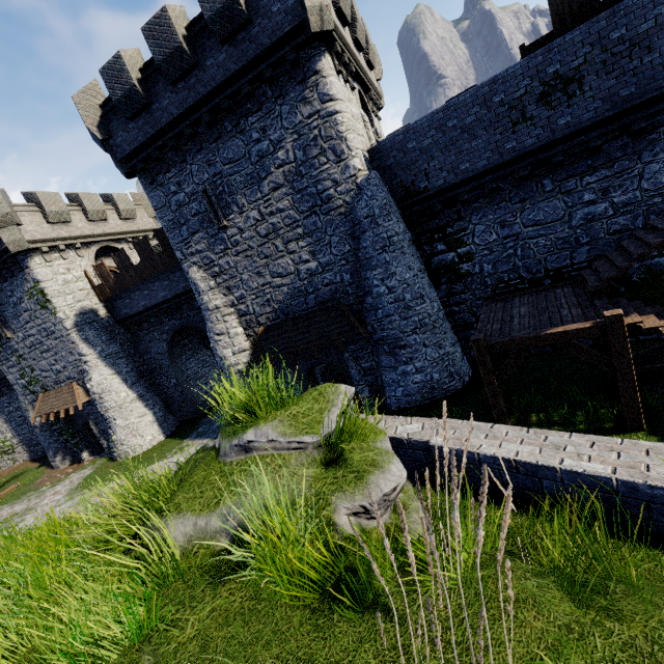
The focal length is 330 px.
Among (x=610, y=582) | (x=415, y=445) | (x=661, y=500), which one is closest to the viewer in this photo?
(x=610, y=582)

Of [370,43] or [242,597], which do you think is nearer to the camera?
[242,597]

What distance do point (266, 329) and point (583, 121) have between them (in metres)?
13.6

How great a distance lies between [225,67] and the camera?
38.9ft

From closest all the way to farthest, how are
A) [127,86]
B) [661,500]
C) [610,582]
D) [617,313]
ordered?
[610,582]
[661,500]
[617,313]
[127,86]

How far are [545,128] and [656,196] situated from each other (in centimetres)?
403

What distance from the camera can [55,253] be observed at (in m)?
20.7

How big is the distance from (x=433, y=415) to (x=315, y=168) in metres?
10.2

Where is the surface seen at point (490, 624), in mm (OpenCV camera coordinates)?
(1000, 1845, 2098)

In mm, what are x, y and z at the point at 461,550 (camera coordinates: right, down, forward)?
(966, 1633, 2482)

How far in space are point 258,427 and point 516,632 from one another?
286cm

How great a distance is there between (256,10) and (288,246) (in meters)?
7.65

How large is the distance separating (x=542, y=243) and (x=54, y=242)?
26265 mm

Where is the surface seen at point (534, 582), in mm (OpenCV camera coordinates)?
(1366, 1688, 2236)

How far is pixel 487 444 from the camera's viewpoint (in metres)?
3.57

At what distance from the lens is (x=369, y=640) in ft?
7.29

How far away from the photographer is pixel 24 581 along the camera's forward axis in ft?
12.5

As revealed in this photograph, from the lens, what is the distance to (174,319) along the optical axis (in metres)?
21.8

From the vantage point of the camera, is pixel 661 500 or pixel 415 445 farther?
pixel 415 445

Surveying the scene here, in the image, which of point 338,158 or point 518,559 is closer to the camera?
point 518,559

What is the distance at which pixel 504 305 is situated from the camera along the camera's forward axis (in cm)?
1137

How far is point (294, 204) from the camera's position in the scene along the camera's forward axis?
13320 millimetres

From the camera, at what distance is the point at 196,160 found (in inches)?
549
